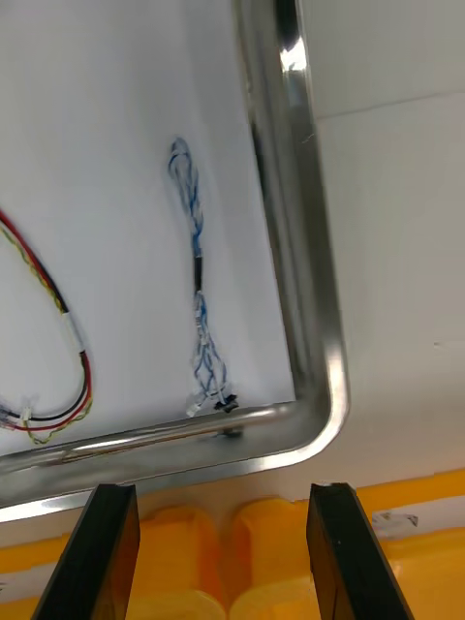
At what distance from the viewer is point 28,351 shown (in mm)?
222

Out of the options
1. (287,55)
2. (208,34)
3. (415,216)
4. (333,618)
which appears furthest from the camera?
(415,216)

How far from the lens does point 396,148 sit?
20.1 centimetres

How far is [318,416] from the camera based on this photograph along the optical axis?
219 mm

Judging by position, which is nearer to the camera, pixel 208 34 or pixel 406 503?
pixel 208 34

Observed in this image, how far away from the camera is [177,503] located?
26.4 centimetres

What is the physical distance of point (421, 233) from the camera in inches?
8.46

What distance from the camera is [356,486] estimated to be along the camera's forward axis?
0.270 metres

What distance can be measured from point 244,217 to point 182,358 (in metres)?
0.089

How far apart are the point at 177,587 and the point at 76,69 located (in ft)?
0.878

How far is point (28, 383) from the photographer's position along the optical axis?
228mm

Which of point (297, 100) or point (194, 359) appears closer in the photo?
point (297, 100)

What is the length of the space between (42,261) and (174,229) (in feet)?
0.244

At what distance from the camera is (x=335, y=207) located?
0.208m

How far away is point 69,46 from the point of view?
17.7 cm

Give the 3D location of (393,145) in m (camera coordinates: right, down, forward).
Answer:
(0.089, -0.086, 0.200)

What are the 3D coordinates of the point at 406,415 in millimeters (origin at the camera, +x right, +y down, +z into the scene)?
(121, 70, 252)

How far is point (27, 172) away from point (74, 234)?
0.122 feet

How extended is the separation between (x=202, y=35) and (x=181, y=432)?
0.216 meters

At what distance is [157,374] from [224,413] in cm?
4.9

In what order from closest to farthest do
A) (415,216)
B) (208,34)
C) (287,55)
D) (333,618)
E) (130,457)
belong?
(333,618), (287,55), (208,34), (415,216), (130,457)

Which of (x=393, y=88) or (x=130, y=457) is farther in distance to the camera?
(x=130, y=457)

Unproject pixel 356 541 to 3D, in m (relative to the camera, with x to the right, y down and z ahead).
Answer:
(0.028, 0.050, 0.081)
